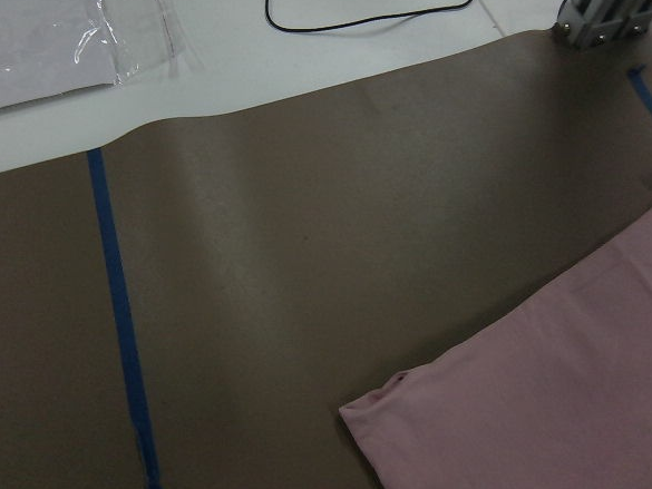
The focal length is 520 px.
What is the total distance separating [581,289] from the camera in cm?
33.4

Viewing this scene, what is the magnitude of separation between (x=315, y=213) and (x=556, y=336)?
17.0 cm

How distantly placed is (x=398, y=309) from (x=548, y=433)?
0.358ft

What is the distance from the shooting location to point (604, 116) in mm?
395

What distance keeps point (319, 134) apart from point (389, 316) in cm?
14.5

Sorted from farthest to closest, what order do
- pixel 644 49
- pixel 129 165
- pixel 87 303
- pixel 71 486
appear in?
pixel 644 49 → pixel 129 165 → pixel 87 303 → pixel 71 486

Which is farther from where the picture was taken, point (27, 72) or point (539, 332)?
point (27, 72)

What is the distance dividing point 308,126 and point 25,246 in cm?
20.8

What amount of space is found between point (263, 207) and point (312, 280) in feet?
0.204

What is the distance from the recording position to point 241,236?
1.121 feet

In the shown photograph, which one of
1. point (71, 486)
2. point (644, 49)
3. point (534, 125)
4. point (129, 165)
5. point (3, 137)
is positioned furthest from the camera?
point (3, 137)

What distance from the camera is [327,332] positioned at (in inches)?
12.44

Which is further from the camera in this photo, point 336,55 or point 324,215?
point 336,55

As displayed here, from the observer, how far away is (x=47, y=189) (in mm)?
352

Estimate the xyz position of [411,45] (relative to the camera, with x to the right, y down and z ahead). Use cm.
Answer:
(9.3, -21.7, 56.4)

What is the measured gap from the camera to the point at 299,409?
0.296 metres

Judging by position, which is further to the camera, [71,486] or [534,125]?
[534,125]

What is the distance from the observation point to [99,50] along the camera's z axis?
1.779 ft

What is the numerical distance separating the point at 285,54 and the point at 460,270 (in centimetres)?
33.3

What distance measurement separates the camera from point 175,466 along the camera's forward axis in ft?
0.923

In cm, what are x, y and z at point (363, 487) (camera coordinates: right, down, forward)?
(2.0, 13.2, 28.1)

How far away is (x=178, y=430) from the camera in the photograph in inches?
11.38

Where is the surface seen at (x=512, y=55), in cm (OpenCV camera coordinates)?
(15.0, -15.2, 41.8)
